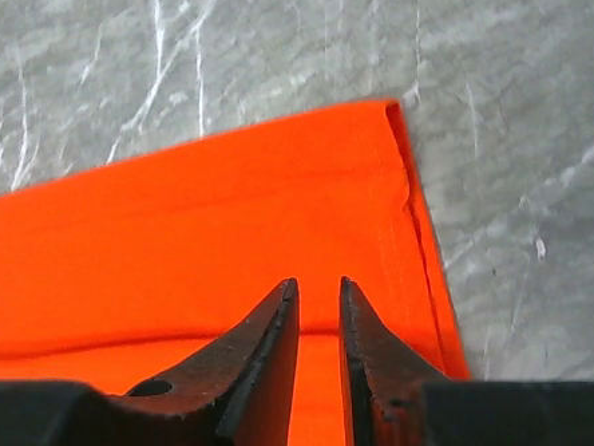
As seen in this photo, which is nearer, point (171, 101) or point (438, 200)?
point (438, 200)

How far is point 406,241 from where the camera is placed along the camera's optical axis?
22.7cm

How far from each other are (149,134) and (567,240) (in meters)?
0.195

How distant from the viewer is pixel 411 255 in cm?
22.8

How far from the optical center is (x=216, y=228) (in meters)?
0.252

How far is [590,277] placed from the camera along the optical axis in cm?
20.9

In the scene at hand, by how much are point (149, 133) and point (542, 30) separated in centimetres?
17.9

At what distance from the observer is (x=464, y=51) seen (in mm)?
210

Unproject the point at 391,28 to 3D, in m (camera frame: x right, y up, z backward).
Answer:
(0.039, 0.081, -0.217)

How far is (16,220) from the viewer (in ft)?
0.914

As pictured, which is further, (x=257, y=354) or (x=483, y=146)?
(x=483, y=146)

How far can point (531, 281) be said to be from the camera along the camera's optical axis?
216 millimetres

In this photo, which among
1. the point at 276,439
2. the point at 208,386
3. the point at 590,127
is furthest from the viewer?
the point at 590,127

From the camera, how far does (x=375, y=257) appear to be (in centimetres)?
23.2

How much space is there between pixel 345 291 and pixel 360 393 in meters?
0.056

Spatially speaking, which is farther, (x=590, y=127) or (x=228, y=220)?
(x=228, y=220)

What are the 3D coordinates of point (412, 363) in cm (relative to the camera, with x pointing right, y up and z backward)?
(1.9, -2.4, -8.7)

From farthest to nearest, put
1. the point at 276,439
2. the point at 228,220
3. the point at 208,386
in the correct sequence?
the point at 228,220 > the point at 276,439 > the point at 208,386

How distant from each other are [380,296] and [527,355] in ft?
0.225

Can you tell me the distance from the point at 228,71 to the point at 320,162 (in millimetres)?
59

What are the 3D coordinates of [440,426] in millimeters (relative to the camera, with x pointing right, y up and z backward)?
(9, -12, -31)

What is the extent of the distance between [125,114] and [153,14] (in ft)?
0.159

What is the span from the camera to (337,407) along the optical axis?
0.815ft
